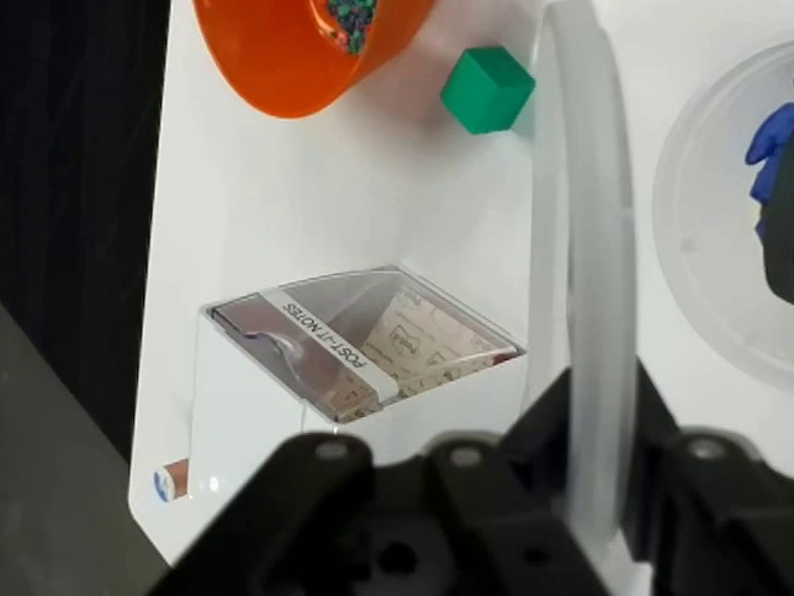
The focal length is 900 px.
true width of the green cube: 4.0 cm.
